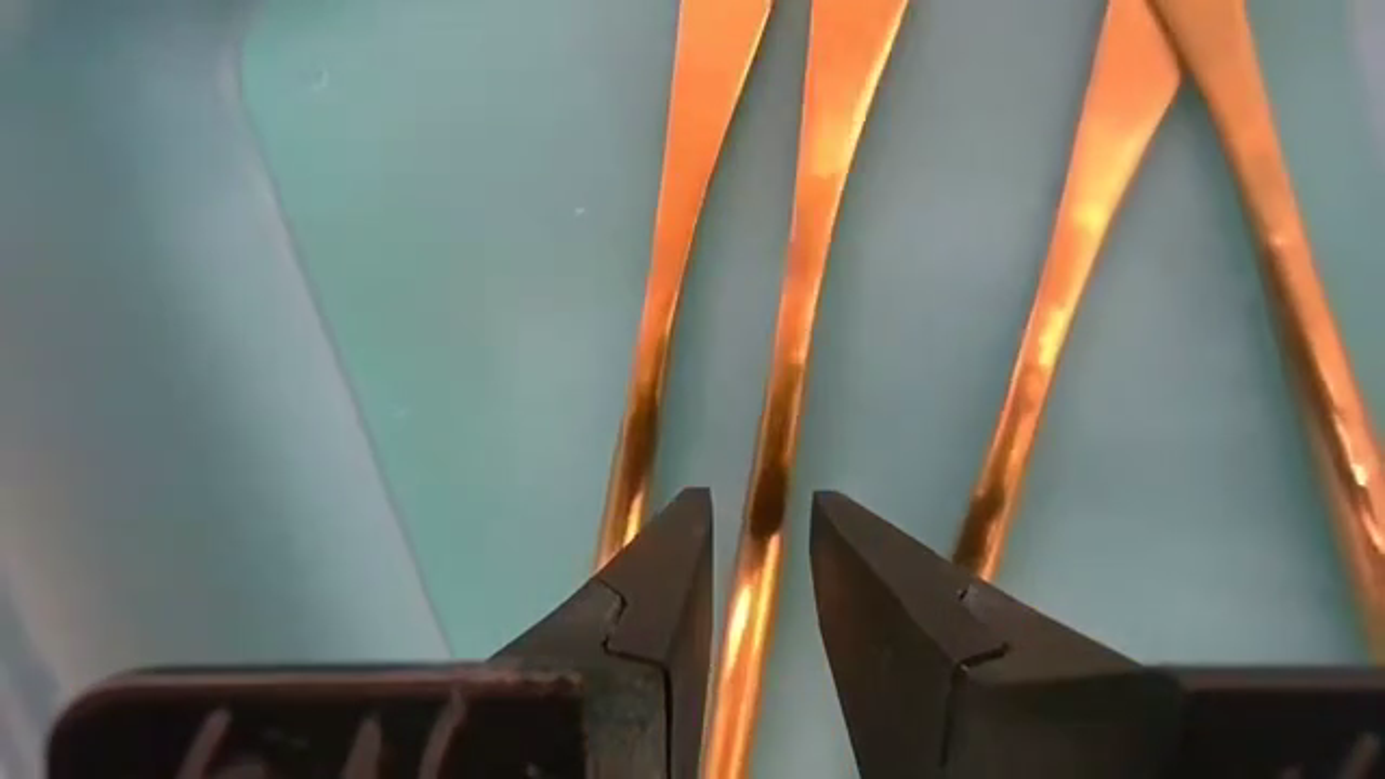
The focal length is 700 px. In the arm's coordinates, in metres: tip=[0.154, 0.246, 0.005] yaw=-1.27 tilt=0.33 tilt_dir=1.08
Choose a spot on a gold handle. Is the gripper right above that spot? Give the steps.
Gold handle: at (762, 531)
Going straight down, the gripper lands at: (771, 503)
Offset right in the picture ≈ -0.001 m
Offset up in the picture ≈ -0.005 m
Picture right, in the arm's axes = (cos(yaw), sin(yaw)) = (cos(-1.27), sin(-1.27)) = (0.296, -0.955)
Picture up, in the arm's axes = (-sin(yaw), cos(yaw)) = (0.955, 0.296)
Move = offset right × picture right + offset up × picture up = -0.001 × (0.296, -0.955) + (-0.005) × (0.955, 0.296) = (-0.005, -0.001) m
Goal = tip + move = (0.154, 0.246) + (-0.005, -0.001) = (0.149, 0.245) m
Distance to move = √((-0.005)² + (-0.001)²) = 0.005 m
Lined up (within 0.02 m)? 0.005 < 0.02, so yes
